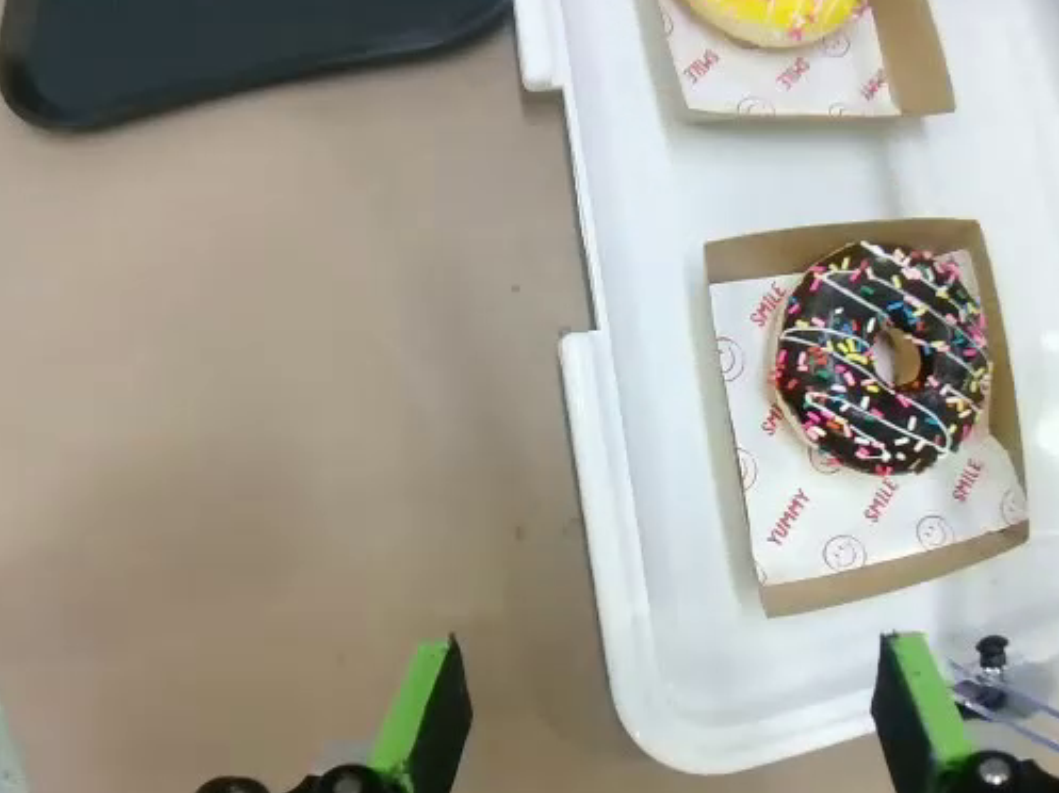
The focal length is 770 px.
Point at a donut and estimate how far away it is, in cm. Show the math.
Position in the image: (878, 425)
Edge pixels: (866, 473), (898, 247)
Size in pixels = √((898 − 866)² + (473 − 247)²) = 228 px
Real size ≈ 9.0 cm
Distance = focal length × real size / size in pixels = 770 × 9.0 / 228 = 30.4 cm
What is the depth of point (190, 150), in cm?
27.4
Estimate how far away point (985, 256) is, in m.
0.301
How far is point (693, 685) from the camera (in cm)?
29.7
